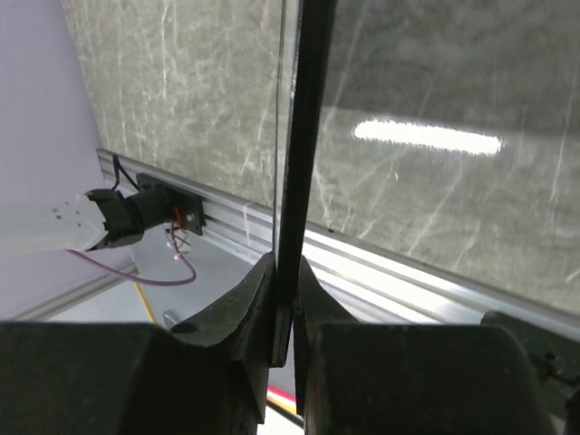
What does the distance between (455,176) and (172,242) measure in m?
0.536

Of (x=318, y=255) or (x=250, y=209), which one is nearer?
(x=318, y=255)

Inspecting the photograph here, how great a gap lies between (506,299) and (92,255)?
0.837m

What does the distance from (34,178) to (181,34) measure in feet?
1.624

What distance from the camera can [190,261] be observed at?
652 mm

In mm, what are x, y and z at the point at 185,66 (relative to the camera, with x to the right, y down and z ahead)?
(-144, -193, 458)

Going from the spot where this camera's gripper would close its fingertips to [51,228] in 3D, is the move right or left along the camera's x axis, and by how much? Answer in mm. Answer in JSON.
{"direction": "left", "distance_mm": 288}

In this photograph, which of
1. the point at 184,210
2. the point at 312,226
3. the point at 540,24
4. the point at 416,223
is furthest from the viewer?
the point at 184,210

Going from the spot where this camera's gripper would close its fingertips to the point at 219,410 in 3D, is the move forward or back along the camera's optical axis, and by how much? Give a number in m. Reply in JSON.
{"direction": "back", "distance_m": 0.094}

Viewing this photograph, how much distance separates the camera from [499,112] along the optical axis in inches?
9.38

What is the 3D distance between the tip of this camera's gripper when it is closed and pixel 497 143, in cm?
18.8

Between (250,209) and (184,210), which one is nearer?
(250,209)

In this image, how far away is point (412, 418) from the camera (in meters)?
0.028

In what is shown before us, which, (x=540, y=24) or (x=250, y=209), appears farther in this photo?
(x=250, y=209)

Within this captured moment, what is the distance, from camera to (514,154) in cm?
24.1

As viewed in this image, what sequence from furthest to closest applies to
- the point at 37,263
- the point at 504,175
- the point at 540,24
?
1. the point at 37,263
2. the point at 504,175
3. the point at 540,24

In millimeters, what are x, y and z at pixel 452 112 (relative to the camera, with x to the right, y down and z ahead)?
(114, -75, 259)

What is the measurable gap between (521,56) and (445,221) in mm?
129

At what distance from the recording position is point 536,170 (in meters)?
0.236

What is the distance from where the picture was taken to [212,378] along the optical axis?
50 millimetres

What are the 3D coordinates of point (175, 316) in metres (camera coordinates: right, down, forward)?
(-0.279, 0.233, 0.816)

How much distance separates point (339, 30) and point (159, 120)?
0.358 metres

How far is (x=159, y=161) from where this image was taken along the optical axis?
23.81 inches

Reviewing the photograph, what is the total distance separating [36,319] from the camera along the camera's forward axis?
74.7 cm

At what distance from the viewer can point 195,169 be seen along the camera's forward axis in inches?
20.97

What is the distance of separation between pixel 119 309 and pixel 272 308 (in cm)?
88.8

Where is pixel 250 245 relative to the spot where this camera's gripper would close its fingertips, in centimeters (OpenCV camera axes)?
(-5.9, 2.3, 34.9)
